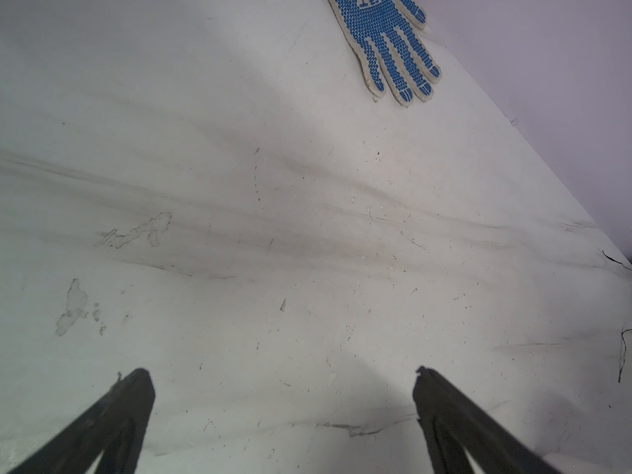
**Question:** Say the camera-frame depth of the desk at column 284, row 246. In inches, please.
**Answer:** The distance between the lens and the desk at column 284, row 246 is 8.3 inches.

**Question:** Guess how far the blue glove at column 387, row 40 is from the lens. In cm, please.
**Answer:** The range from the camera to the blue glove at column 387, row 40 is 31.5 centimeters.

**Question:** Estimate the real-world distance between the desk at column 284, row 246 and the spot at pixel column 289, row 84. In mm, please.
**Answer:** The estimated distance from the spot at pixel column 289, row 84 to the desk at column 284, row 246 is 143 millimeters.

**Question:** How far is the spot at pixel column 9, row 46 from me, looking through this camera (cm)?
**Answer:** Seen from the camera, the spot at pixel column 9, row 46 lies at a depth of 14.6 centimeters.

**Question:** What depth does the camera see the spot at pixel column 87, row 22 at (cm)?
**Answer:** The spot at pixel column 87, row 22 lies at roughly 17.0 centimeters from the camera.

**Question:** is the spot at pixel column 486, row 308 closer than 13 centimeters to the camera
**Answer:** Nope.

